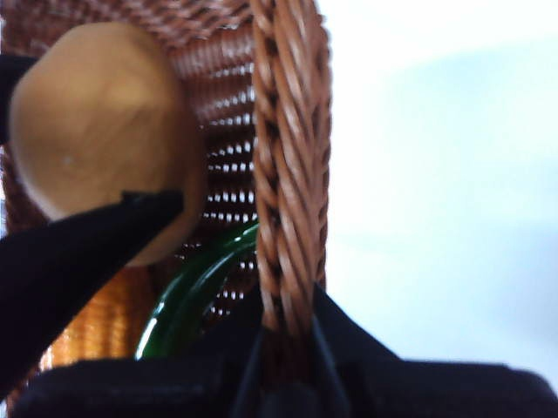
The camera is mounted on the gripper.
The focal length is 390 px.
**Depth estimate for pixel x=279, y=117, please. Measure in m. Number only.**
0.097

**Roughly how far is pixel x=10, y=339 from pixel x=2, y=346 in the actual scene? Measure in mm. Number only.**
2

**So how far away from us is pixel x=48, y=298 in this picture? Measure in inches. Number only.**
4.3

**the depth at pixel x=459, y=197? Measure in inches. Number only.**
12.2

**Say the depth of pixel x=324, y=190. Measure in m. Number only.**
0.110

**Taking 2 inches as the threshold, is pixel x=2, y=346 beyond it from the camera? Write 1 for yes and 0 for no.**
1

